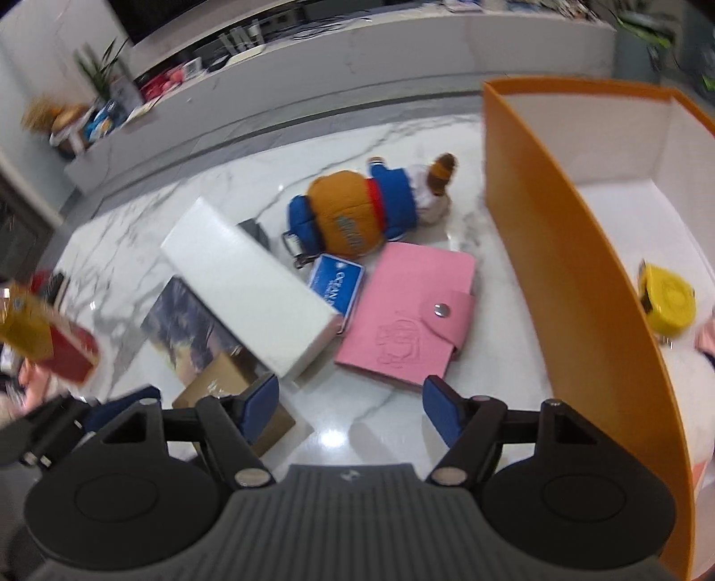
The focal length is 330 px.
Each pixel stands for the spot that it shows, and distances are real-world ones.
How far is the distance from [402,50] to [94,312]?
56.43 inches

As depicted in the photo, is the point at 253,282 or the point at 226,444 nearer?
the point at 226,444

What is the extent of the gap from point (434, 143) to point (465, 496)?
355mm

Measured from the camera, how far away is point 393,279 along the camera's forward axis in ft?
0.760

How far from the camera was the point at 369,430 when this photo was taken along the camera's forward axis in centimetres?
20.3

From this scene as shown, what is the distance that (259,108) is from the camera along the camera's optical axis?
139.3 centimetres

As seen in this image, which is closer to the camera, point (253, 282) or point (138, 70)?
point (253, 282)

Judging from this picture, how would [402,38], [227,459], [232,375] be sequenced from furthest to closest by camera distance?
1. [402,38]
2. [232,375]
3. [227,459]

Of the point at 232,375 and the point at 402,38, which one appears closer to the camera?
the point at 232,375

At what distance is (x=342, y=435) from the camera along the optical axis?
0.205 metres

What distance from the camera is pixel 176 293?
0.778 feet

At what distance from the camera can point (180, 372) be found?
0.227m

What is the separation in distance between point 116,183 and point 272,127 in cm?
119.2

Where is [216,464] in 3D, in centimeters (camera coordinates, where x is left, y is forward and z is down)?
(2.8, 6.1, 3.4)

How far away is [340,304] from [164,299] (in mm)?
141

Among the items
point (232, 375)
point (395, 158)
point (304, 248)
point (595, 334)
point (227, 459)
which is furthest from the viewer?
point (395, 158)

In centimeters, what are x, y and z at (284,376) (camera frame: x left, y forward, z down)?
(4.3, 20.8, 4.8)

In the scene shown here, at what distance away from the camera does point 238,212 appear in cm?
35.6

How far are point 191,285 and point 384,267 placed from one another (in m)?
0.143

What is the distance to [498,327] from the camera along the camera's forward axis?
0.214 m

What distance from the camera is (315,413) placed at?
21.8 cm

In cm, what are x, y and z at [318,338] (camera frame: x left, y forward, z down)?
(2.1, 20.9, 2.3)

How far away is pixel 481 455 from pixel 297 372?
6.59 inches
